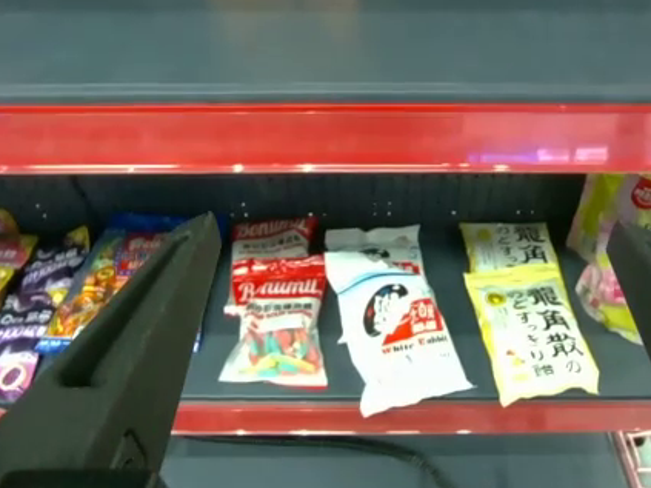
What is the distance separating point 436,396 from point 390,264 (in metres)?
0.171

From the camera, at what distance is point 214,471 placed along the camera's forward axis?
89.6cm

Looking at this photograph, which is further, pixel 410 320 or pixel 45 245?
pixel 45 245

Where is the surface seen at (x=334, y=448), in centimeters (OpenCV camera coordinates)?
(1.9, 37.1, 90.2)

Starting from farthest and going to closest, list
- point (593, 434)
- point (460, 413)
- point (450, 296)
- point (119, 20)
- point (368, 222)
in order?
1. point (593, 434)
2. point (368, 222)
3. point (450, 296)
4. point (460, 413)
5. point (119, 20)

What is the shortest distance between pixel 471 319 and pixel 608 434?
1.551 feet

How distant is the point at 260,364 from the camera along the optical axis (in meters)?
0.600

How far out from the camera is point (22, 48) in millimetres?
349

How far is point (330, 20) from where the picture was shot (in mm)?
352

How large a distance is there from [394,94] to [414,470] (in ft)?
2.500

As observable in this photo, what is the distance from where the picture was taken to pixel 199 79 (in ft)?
0.986

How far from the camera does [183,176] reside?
2.329ft

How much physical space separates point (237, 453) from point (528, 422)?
55.2cm

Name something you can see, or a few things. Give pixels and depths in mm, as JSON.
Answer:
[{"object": "packets", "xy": [380, 317], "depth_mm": 596}]

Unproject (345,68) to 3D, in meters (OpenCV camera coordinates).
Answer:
(0.013, -0.103, 0.300)

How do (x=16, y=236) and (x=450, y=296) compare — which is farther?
(x=16, y=236)

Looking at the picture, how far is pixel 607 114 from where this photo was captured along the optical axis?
0.882ft

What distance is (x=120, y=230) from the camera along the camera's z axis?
0.741m
